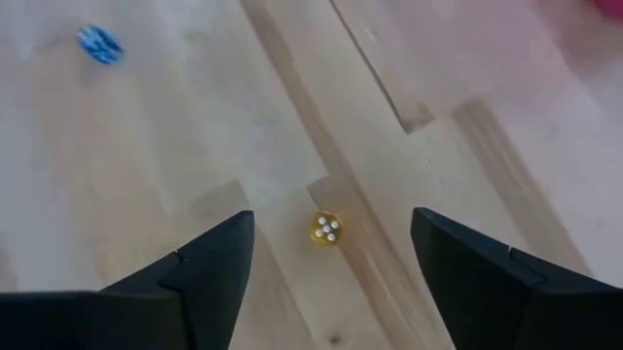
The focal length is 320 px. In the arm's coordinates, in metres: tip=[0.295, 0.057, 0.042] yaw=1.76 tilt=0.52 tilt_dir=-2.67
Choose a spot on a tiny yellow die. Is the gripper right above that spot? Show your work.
Tiny yellow die: at (327, 227)
Going straight down, the gripper lands at: (346, 224)
Offset right in the picture ≈ -0.009 m
Offset up in the picture ≈ -0.001 m
Picture right, in the arm's axes = (cos(yaw), sin(yaw)) = (cos(1.76), sin(1.76)) = (-0.188, 0.982)
Picture up, in the arm's axes = (-sin(yaw), cos(yaw)) = (-0.982, -0.188)
Move = offset right · picture right + offset up · picture up = -0.009 · (-0.188, 0.982) + (-0.001) · (-0.982, -0.188) = (0.003, -0.009) m
Target = tip + move = (0.295, 0.057) + (0.003, -0.009) = (0.298, 0.048) m
Distance to move = √(0.003² + (-0.009)²) = 0.009 m
Lined up (within 0.02 m)? 0.009 < 0.02, so yes
